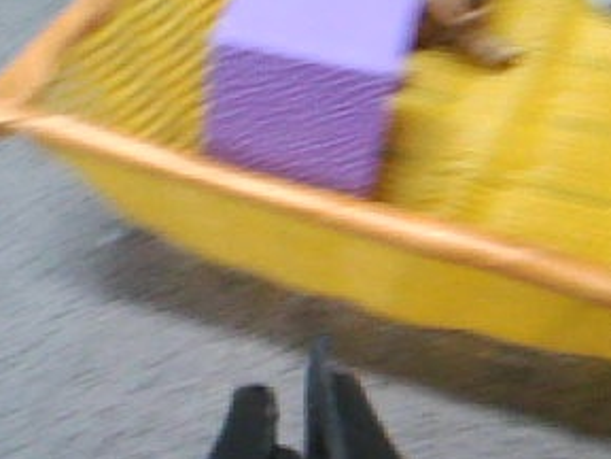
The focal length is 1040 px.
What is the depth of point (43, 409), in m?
0.310
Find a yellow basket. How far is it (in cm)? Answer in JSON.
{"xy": [567, 209], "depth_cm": 37.6}
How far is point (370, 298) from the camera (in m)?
0.313
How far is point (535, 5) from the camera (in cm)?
47.8
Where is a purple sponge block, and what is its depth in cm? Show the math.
Position in the image: (312, 41)
Edges: (211, 42), (396, 90)
Size in pixels = √((396 - 211)² + (90 - 42)²) = 191 px
Actual size ≈ 6.0 cm
Distance = focal length · actual size / size in pixels = 1040 · 6.0 / 191 = 32.7 cm
